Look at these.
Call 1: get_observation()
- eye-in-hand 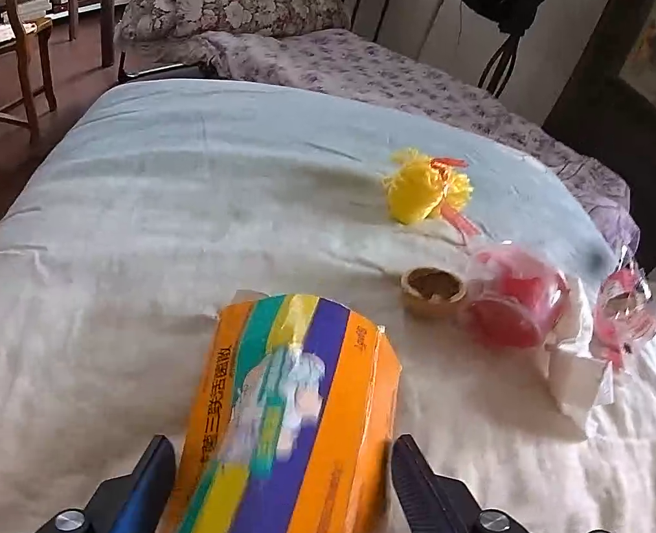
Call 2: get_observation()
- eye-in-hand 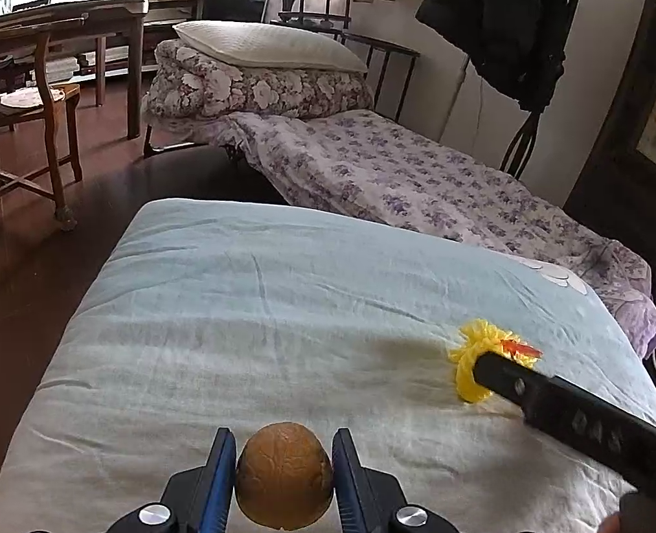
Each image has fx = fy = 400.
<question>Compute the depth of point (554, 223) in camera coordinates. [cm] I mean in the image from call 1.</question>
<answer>Roughly 29.9 centimetres</answer>
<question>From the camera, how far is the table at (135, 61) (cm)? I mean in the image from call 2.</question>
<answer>Roughly 158.9 centimetres</answer>
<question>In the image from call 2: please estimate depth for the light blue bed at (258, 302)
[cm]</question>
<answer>Roughly 23.4 centimetres</answer>
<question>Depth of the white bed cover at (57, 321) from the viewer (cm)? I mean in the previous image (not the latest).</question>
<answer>Roughly 13.2 centimetres</answer>
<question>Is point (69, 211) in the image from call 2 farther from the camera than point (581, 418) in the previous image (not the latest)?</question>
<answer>Yes</answer>
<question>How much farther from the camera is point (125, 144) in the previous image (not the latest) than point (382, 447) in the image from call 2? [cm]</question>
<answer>5.3 centimetres</answer>
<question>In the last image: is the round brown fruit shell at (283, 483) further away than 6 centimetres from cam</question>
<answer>Yes</answer>
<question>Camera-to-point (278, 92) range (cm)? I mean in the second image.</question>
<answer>Roughly 123.4 centimetres</answer>
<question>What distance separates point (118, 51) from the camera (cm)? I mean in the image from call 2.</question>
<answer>Roughly 256.5 centimetres</answer>
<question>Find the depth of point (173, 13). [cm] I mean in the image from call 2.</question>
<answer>Roughly 264.3 centimetres</answer>
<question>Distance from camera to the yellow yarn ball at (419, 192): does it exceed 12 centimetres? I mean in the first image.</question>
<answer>Yes</answer>
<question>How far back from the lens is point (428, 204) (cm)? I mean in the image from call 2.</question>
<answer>Roughly 81.4 centimetres</answer>
